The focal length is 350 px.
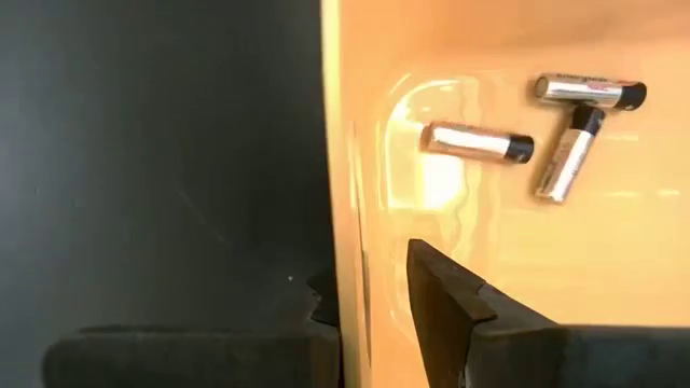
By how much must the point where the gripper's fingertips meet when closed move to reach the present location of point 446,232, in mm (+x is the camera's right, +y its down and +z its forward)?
(35, -1, 54)

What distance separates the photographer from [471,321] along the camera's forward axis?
0.063 metres

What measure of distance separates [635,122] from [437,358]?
15.5 cm

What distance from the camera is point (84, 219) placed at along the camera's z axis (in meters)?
0.178

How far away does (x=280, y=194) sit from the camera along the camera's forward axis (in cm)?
17.6

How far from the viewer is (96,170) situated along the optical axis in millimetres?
179

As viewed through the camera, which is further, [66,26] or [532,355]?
[66,26]

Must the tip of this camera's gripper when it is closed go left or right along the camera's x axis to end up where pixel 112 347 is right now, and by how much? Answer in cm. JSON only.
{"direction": "left", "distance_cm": 3.4}

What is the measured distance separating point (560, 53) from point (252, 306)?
0.190 m

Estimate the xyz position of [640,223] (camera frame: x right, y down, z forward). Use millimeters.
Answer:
(138, 13, 163)

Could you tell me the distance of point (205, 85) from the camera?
17.9 centimetres

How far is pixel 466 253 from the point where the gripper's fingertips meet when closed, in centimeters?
7.1

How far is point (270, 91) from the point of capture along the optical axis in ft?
0.586

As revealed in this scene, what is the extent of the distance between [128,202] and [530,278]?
0.203m

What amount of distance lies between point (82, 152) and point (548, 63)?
0.235 metres

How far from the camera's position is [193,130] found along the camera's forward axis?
0.585 ft

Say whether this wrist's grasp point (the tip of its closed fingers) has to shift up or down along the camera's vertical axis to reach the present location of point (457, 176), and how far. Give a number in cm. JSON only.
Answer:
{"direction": "up", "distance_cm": 2.8}

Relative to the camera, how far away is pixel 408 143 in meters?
0.162

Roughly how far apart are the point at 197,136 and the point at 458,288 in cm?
15.4

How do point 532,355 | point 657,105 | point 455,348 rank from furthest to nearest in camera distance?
1. point 657,105
2. point 455,348
3. point 532,355

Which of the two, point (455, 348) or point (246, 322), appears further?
point (246, 322)

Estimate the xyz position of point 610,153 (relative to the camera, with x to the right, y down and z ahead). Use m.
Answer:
(0.123, -0.020, 0.162)

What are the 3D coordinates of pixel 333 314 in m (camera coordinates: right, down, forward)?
(-0.003, 0.022, 0.065)

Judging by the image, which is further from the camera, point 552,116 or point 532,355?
point 552,116

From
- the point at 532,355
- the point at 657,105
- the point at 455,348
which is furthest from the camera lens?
the point at 657,105

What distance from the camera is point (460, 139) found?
15.6cm

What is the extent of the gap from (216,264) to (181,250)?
0.019 m
